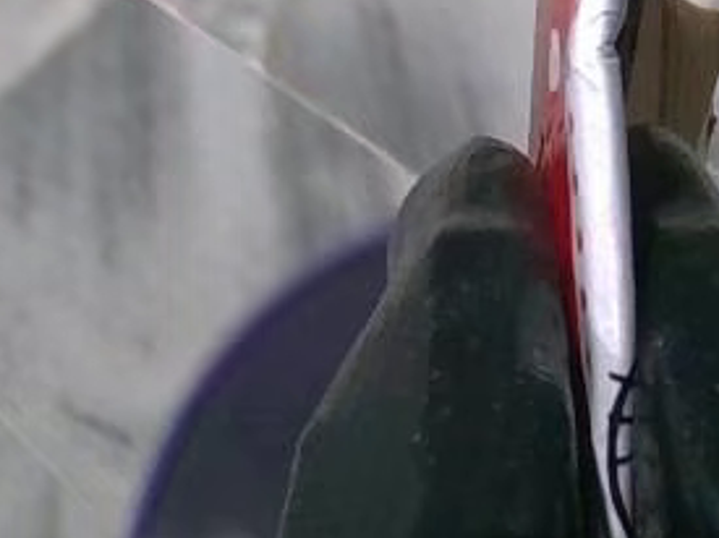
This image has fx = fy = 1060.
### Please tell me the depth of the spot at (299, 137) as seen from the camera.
The depth is 845 millimetres.

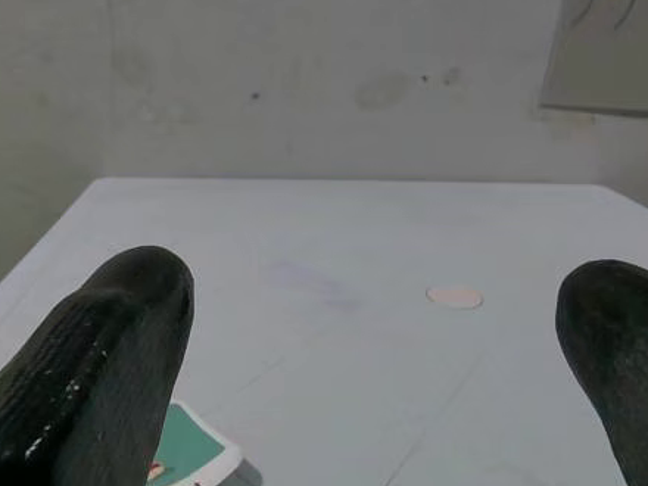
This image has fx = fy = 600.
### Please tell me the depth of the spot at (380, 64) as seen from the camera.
The depth is 847 millimetres.

